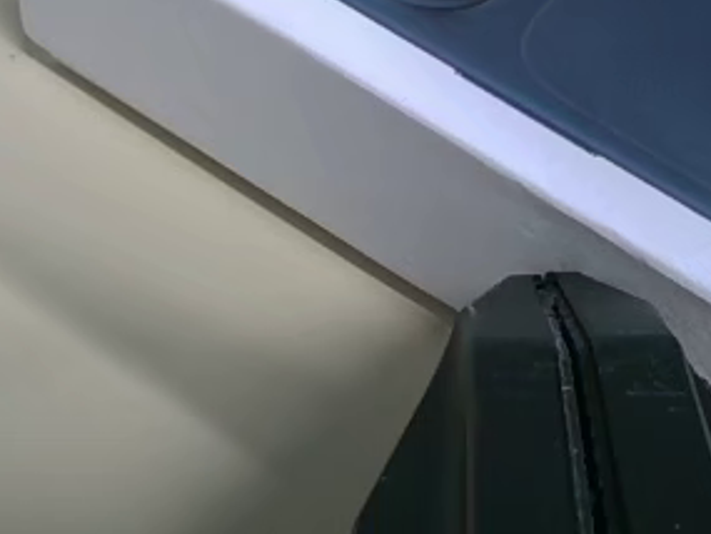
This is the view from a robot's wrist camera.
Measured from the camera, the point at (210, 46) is 10.8 cm away.
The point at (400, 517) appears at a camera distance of 6.5 cm.
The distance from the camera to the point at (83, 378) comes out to 10.0 cm.
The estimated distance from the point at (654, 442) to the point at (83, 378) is 5.8 cm.
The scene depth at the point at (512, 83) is 10.1 cm.
